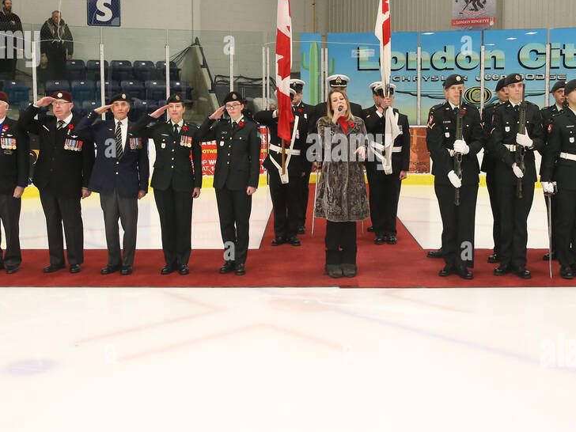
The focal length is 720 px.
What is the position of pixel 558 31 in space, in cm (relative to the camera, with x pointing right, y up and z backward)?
(510, 349, -1303)

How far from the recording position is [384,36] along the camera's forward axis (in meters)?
7.71

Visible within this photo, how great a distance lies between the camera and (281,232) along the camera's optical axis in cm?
807

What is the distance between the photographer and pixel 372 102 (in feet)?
48.3

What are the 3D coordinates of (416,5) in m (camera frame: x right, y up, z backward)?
(3.21, 5.24, -17.49)

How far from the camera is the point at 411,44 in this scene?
14128mm

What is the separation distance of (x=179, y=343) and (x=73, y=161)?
8.48 ft

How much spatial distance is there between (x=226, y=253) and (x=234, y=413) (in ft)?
10.4

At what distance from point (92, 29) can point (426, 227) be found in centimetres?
700

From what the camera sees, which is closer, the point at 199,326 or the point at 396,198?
the point at 199,326

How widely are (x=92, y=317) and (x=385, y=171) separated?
3.02m

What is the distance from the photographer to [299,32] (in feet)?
62.4

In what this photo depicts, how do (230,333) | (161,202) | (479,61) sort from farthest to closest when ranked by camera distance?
(479,61) > (161,202) > (230,333)

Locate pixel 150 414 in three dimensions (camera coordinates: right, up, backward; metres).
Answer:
(-0.65, -0.95, -3.54)

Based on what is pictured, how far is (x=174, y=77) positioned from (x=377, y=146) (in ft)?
24.4

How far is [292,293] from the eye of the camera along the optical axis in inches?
231

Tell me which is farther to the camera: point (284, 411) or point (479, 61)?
point (479, 61)

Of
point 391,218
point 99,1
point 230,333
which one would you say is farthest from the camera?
point 99,1

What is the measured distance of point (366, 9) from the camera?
60.9 feet

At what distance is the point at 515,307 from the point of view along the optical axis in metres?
5.28

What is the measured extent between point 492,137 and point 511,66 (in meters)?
8.04

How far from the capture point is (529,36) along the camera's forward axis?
1333cm

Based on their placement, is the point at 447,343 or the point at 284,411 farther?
the point at 447,343
